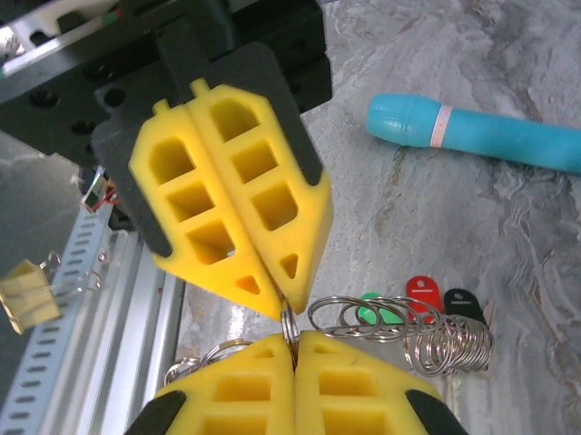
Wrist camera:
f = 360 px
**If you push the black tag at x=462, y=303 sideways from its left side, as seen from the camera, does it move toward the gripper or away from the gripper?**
away from the gripper

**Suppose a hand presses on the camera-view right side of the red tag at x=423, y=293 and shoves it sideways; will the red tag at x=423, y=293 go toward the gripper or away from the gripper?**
toward the gripper

